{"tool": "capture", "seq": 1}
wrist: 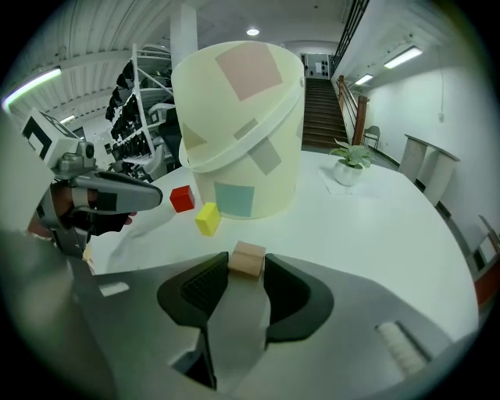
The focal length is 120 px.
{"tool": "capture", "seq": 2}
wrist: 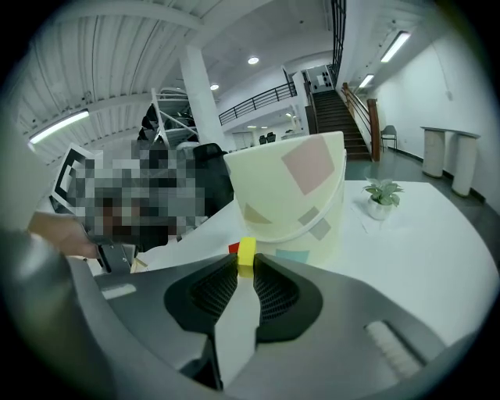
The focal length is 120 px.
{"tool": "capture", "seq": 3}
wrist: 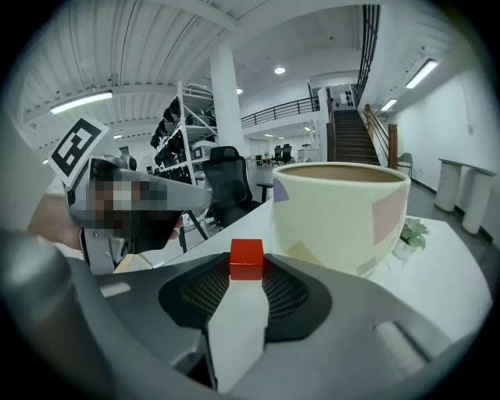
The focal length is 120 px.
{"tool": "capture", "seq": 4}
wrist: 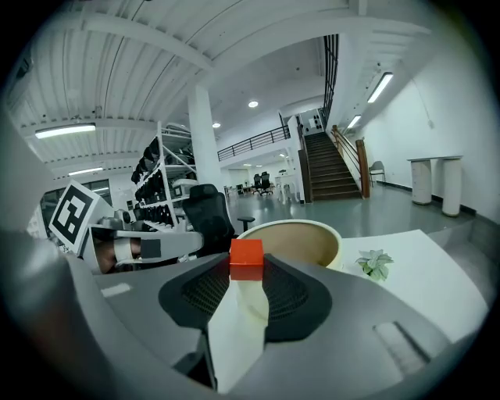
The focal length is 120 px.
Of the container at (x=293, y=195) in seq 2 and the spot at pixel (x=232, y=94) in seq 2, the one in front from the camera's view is the container at (x=293, y=195) in seq 2.
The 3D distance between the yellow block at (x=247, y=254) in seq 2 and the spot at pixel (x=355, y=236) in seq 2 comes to 20.9 cm.
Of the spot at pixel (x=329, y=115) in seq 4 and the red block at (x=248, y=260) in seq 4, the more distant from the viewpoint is the spot at pixel (x=329, y=115) in seq 4.
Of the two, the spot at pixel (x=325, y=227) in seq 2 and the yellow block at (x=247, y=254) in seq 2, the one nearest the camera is the yellow block at (x=247, y=254) in seq 2.
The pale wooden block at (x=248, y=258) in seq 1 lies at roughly 9.9 cm from the camera.
